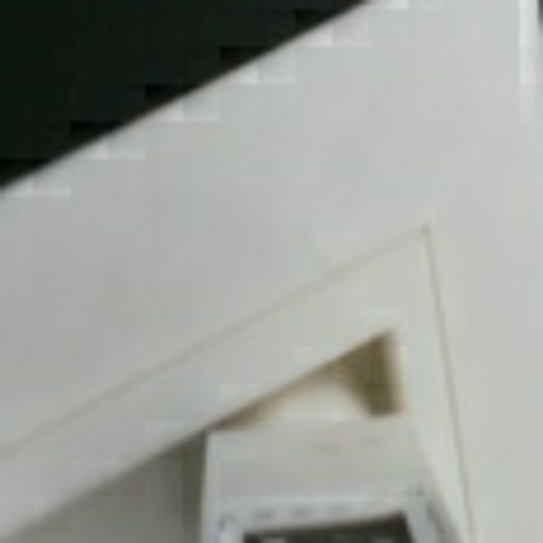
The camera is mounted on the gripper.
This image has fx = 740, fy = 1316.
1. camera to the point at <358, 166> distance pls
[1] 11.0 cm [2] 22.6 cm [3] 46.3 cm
1
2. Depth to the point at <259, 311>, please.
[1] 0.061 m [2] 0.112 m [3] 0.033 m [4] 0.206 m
2
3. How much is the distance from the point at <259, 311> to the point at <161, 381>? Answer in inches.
0.6 in
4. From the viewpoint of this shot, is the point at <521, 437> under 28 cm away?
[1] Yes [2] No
1
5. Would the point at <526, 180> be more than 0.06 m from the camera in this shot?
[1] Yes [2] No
1
